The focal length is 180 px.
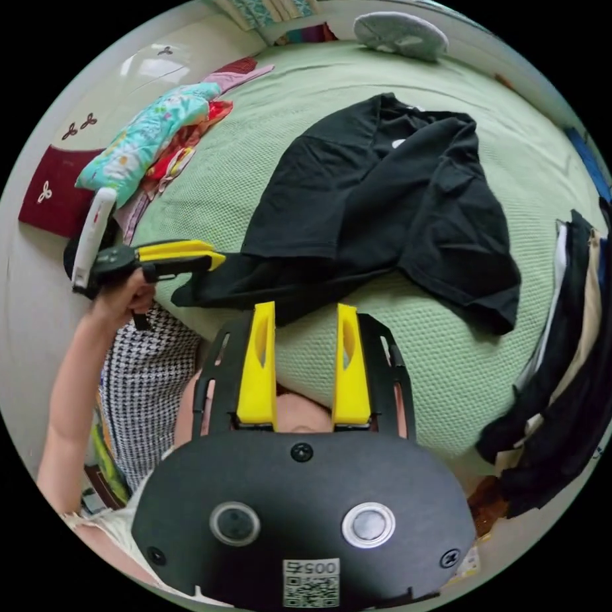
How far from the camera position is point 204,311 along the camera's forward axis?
35.3 cm

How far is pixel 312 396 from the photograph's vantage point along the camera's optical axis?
0.891ft

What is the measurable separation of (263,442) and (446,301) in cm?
26.8

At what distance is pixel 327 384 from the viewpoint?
25.4 cm

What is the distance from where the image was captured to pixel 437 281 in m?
0.21

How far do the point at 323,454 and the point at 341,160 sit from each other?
0.37 meters

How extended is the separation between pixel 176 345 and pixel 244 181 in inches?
31.82

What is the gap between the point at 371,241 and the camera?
240mm

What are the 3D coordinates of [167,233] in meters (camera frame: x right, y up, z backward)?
(-0.387, 0.205, -0.411)

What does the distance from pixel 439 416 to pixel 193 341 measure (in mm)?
1050

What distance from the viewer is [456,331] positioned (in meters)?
0.20

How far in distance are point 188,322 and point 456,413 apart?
0.56 m

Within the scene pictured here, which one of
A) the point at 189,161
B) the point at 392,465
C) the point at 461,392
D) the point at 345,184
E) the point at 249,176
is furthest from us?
the point at 189,161

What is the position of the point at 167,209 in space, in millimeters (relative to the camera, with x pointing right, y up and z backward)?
(-424, 296, -427)

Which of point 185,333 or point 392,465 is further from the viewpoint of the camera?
point 185,333

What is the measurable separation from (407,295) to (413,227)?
0.10 metres

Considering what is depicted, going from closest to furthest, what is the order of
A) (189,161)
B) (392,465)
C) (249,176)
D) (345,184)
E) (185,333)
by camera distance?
(392,465) → (345,184) → (249,176) → (189,161) → (185,333)

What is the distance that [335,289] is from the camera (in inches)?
9.85

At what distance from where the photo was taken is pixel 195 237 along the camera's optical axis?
0.36 metres

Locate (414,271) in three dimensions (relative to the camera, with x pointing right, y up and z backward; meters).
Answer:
(0.146, 0.047, -0.222)

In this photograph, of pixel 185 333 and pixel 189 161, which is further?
pixel 185 333

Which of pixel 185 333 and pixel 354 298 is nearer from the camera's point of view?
pixel 354 298

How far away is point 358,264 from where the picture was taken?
0.787ft
